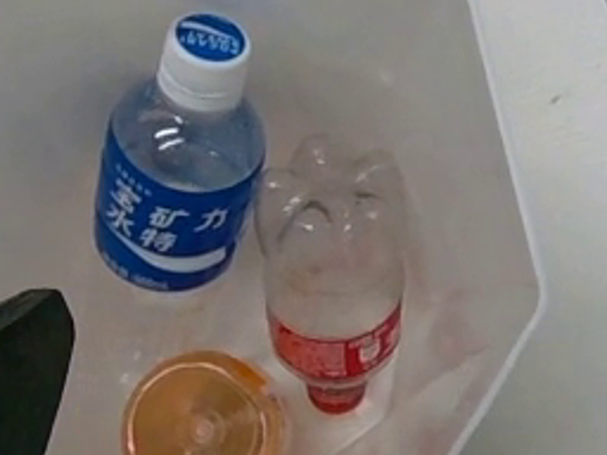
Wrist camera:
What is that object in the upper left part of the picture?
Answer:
A drink bottle with a blue label
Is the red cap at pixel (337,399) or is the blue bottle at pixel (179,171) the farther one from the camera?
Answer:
That would be the red cap.
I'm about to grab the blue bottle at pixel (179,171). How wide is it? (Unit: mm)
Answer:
Around 56 mm, I'd say.
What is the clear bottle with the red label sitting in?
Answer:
The clear bottle with the red label is in a whitish container.
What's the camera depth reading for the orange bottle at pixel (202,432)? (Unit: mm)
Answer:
It's 384 mm away.
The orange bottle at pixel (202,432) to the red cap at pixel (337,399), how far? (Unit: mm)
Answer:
Roughly 91 mm.
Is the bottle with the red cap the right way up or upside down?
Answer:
It is upside down, with its cap at the bottom.
